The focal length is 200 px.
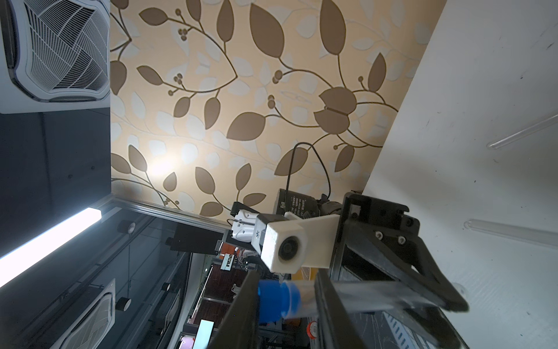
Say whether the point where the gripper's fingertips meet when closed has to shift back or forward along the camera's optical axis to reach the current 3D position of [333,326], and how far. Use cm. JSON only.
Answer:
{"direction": "back", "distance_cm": 3.1}

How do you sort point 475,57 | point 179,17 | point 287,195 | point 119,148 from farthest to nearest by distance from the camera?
point 119,148 > point 179,17 > point 475,57 > point 287,195

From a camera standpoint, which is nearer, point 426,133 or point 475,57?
point 475,57

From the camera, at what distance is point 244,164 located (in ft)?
2.452

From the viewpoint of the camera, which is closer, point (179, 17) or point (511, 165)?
point (511, 165)

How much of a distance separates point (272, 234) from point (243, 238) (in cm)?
33.1

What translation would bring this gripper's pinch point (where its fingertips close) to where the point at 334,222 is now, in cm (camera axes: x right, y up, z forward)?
(4.9, 0.3, 9.8)

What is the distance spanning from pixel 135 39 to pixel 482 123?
0.916 metres

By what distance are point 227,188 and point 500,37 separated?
809 millimetres

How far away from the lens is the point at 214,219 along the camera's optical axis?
843 mm

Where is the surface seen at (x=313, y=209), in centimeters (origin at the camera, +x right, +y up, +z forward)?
(4.4, -5.2, 28.0)

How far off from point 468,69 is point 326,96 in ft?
1.157

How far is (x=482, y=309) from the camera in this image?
0.293 metres

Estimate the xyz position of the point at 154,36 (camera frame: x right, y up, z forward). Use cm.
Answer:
(-40.3, 38.9, 60.7)

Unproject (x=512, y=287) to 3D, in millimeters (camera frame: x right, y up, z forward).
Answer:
(313, -149, 267)

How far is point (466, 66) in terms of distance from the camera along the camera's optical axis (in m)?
0.407

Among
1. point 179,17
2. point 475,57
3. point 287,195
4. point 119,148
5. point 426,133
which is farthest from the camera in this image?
point 119,148

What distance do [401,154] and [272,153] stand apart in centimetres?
41.4

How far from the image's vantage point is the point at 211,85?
654 millimetres

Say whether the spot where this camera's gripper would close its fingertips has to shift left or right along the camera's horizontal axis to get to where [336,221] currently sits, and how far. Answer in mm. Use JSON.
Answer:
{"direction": "right", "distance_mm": 53}

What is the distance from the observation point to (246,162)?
2.443 feet

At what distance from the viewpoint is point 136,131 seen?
71.2cm

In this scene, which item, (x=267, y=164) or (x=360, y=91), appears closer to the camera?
(x=360, y=91)

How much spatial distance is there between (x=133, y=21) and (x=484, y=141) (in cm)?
92.8

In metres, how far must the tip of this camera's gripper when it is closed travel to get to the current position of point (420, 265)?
0.119

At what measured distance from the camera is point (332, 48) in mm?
609

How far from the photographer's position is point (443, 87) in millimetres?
453
